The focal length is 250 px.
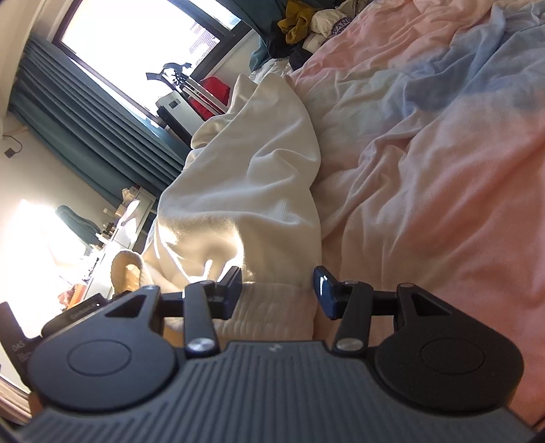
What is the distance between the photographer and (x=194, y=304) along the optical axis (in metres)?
0.079

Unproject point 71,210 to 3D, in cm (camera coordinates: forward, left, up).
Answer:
(147.8, 152.9, 6.3)

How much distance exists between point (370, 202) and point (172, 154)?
5.600ft

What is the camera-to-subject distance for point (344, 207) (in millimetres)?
216

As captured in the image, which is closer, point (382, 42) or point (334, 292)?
point (334, 292)

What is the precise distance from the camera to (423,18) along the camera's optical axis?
0.255 m

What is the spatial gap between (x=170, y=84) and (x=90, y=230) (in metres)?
1.204

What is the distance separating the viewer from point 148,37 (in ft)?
4.192

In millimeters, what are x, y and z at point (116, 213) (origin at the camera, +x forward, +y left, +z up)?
(1611, 1141, 45)

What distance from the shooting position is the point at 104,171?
1.689 m

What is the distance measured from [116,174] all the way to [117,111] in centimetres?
54.2

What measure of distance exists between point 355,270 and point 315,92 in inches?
13.67

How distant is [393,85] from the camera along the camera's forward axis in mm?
260

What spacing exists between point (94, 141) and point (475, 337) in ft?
7.181

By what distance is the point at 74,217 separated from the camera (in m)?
1.475

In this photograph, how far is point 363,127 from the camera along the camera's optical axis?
0.892 ft

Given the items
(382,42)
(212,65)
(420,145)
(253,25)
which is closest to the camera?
(420,145)

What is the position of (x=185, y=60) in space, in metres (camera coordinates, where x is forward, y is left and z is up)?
(1.435, 0.613, 1.110)

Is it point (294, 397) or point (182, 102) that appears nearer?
point (294, 397)

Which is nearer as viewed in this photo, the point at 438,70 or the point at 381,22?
the point at 438,70

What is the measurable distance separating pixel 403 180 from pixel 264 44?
4.369 ft

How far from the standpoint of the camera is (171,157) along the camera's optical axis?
1.671 m

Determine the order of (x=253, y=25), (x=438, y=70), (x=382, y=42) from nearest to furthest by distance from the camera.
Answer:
1. (x=438, y=70)
2. (x=382, y=42)
3. (x=253, y=25)
